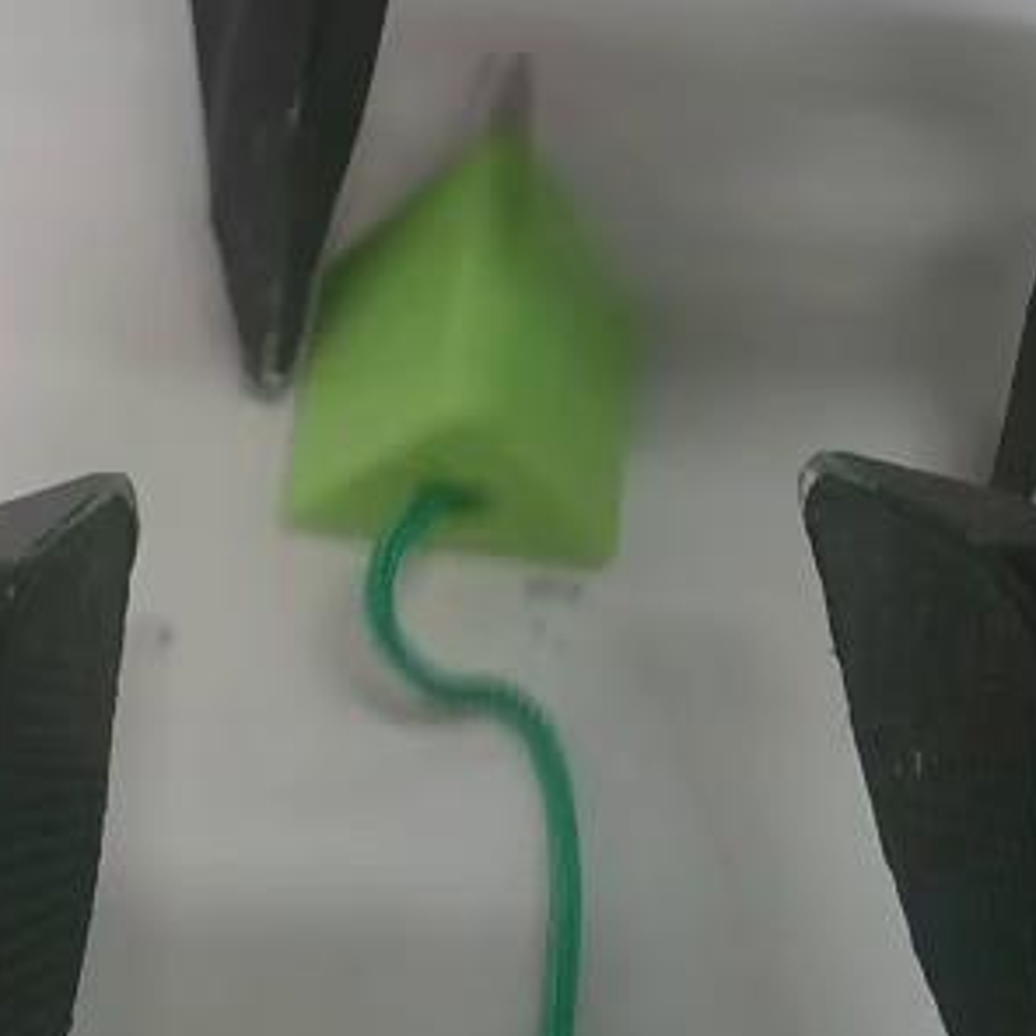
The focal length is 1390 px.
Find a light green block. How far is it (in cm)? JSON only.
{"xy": [470, 362], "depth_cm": 12.1}
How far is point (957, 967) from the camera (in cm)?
7.6
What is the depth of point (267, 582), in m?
0.128
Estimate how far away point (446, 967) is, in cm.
11.0
